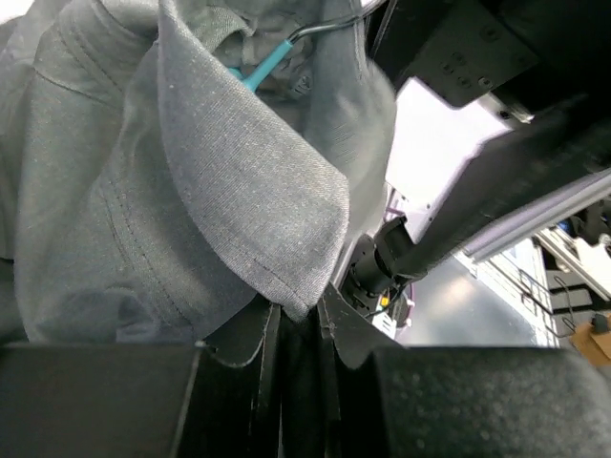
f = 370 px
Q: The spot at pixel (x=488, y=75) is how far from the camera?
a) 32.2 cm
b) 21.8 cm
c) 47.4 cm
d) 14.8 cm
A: d
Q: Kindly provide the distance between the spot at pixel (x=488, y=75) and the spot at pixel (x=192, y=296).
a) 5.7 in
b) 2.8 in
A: a
